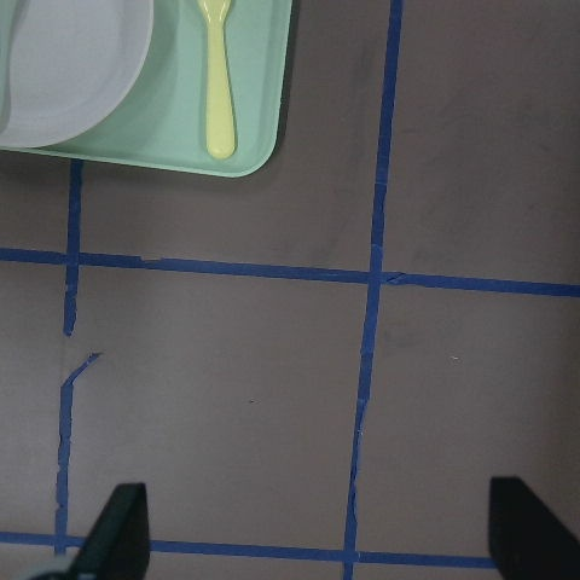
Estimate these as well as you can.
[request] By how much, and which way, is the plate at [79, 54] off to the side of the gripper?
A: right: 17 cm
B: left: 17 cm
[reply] B
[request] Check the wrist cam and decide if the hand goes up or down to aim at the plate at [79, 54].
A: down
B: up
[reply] B
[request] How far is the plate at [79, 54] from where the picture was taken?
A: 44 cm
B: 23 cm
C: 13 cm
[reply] A
